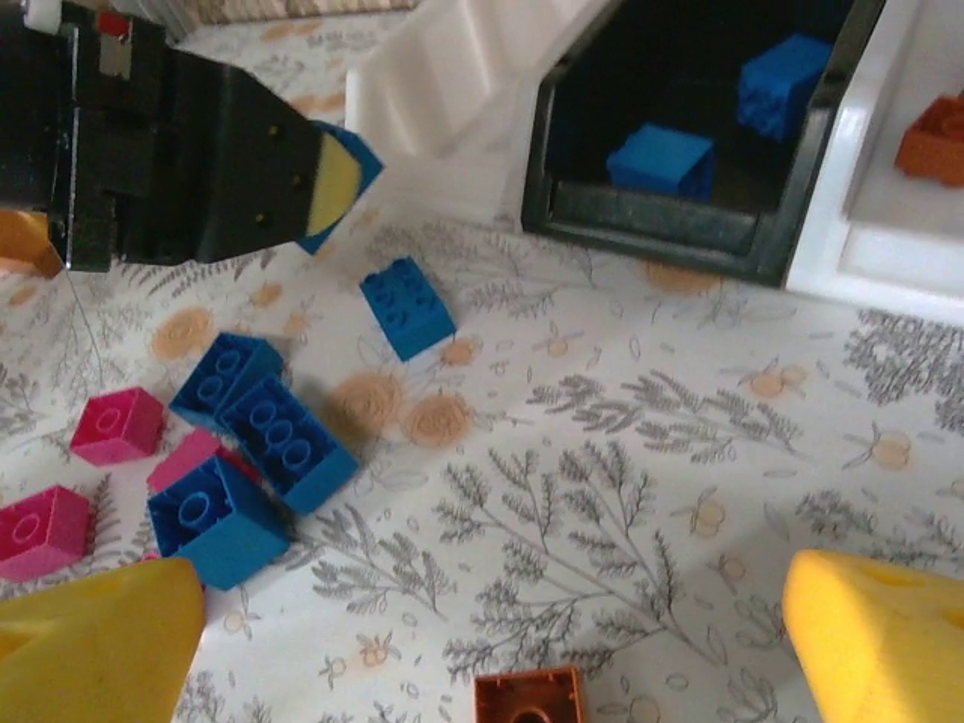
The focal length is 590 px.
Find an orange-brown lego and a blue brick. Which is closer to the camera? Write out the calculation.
Orange-brown lego: pixel (536, 696), depth ~ 17.7 cm
Blue brick: pixel (216, 520), depth ~ 22.2 cm
Compare the depths: 17.7 < 22.2
Closer: orange-brown lego
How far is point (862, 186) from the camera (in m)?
0.276
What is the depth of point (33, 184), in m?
0.157
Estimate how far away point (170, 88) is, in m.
0.164
